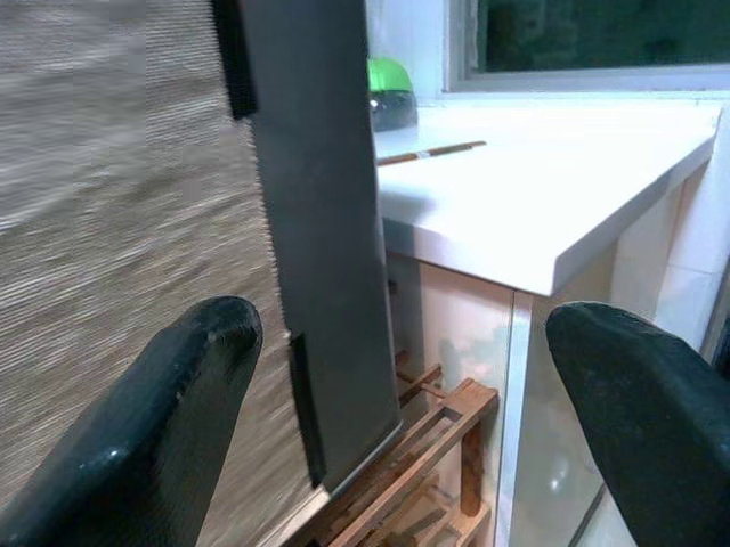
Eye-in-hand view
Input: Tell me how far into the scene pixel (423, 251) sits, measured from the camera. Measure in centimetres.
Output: ~46.2 cm
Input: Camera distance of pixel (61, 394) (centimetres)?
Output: ~19.3 cm
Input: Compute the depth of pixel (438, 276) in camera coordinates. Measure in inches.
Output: ~18.5 in
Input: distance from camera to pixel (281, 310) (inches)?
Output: ~10.7 in
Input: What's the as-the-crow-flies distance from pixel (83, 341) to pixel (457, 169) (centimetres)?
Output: ~51.5 cm
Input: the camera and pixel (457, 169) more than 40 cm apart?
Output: Yes
